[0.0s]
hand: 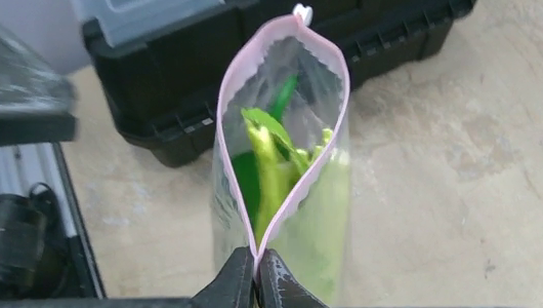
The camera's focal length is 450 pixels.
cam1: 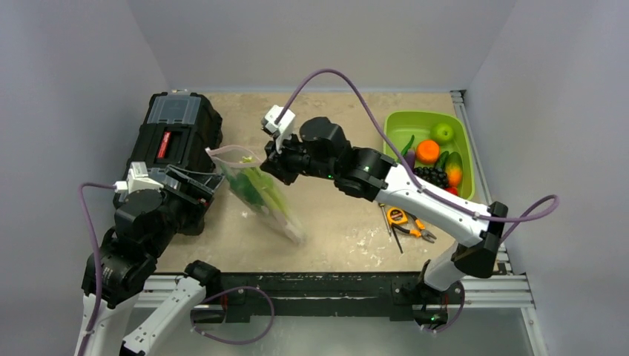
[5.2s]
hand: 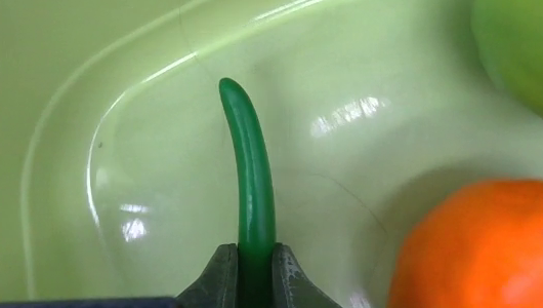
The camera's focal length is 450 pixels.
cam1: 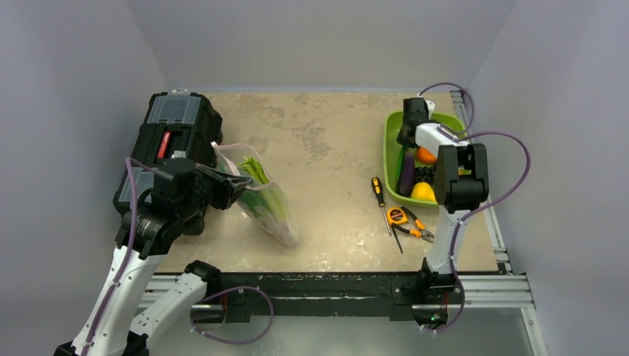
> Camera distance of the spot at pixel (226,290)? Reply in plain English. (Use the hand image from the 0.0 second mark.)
From the lens, the spot at pixel (226,290) is about 9.8 centimetres away.
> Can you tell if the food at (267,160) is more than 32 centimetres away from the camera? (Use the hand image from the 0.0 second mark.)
nope
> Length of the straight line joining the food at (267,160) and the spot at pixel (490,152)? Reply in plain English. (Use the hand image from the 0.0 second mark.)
The distance separating the food at (267,160) and the spot at pixel (490,152) is roughly 43.0 centimetres.
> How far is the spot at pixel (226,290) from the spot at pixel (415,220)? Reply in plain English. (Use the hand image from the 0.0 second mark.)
Between the spot at pixel (226,290) and the spot at pixel (415,220), the distance is 42.5 centimetres.
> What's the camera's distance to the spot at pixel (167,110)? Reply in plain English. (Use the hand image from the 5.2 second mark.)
Seen from the camera, the spot at pixel (167,110) lies at a depth of 15.9 centimetres.
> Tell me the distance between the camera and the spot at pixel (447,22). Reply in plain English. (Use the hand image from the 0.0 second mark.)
The spot at pixel (447,22) lies at roughly 47.4 centimetres from the camera.
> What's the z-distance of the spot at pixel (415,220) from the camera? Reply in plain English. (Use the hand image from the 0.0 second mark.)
The spot at pixel (415,220) lies at roughly 48.7 centimetres from the camera.
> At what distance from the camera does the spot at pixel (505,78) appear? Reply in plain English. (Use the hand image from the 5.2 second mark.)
Measured from the camera, the spot at pixel (505,78) is 12.7 centimetres away.
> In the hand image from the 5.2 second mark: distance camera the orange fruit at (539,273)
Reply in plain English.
The orange fruit at (539,273) is at a depth of 10.7 centimetres.
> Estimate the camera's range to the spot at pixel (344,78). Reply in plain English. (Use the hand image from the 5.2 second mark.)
The estimated depth of the spot at pixel (344,78) from the camera is 15.7 centimetres.
